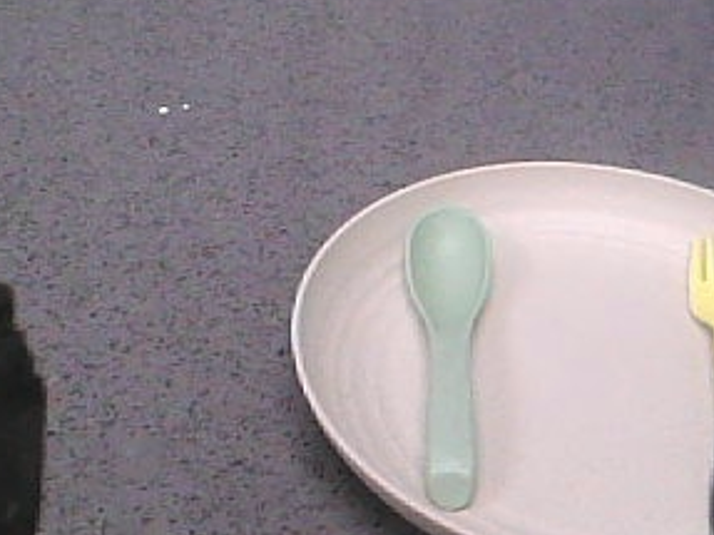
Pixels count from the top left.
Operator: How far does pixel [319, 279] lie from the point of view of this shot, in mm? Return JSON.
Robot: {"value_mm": 477}
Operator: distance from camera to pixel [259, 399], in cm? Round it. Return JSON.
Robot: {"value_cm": 47}
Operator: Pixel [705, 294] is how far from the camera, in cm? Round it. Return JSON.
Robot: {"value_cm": 50}
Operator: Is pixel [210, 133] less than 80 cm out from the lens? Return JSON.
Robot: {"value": true}
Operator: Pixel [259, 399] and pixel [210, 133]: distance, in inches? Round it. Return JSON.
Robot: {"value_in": 8}
